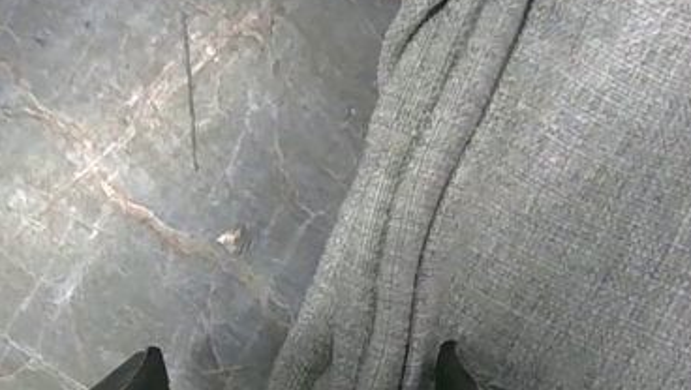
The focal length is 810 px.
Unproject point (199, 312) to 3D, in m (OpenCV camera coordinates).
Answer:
(-0.029, 0.024, 0.161)

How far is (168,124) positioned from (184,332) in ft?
0.14

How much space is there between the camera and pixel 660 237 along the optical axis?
141mm

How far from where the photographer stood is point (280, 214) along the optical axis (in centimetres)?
16.0

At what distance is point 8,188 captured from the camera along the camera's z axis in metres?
0.16

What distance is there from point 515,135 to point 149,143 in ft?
0.23

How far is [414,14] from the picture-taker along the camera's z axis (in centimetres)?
14.9

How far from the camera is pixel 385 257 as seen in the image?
148 mm

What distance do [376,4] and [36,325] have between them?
94 millimetres

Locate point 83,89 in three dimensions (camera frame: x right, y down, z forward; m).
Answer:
(-0.052, -0.021, 0.161)

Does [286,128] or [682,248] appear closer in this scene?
[682,248]

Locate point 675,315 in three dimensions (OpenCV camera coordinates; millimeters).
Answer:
(56, 21, 140)

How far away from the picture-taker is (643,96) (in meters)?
0.14

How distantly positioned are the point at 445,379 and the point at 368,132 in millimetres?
49

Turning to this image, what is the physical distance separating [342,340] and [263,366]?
20 mm

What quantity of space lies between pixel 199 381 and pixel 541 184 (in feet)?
0.25

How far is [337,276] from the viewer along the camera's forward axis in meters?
0.15

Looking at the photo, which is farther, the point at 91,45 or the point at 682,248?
the point at 91,45

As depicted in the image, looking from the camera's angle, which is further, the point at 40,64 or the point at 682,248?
the point at 40,64

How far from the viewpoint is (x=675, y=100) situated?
0.14 meters

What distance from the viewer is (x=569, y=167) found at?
14.6 cm
